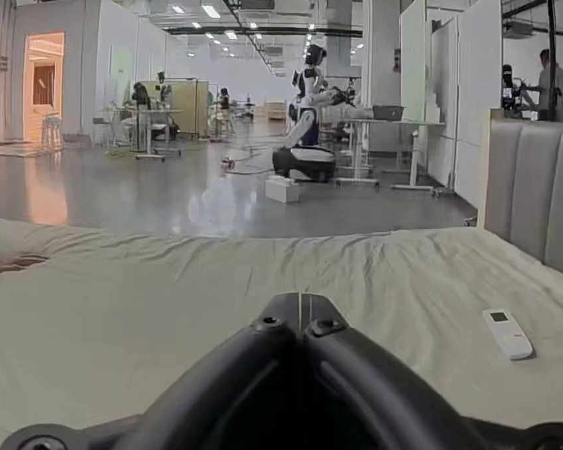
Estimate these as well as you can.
Could you check if the spot at pixel column 407, row 34 is closer to the camera than 190 cm?
[A] Yes
[B] No
B
quick check: the spot at pixel column 125, row 39 or the spot at pixel column 104, row 266 closer to cam?
[A] the spot at pixel column 104, row 266
[B] the spot at pixel column 125, row 39
A
Tell me how far into the scene the spot at pixel column 423, row 20 sits, measured from the camera.
[A] 699 cm
[B] 339 cm
B
the camera and the spot at pixel column 35, row 94 less than 1000 cm apart?
[A] Yes
[B] No
A
How far off is the spot at pixel column 79, row 156 from the spot at pixel column 423, row 20?
[A] 330 cm
[B] 540 cm
B
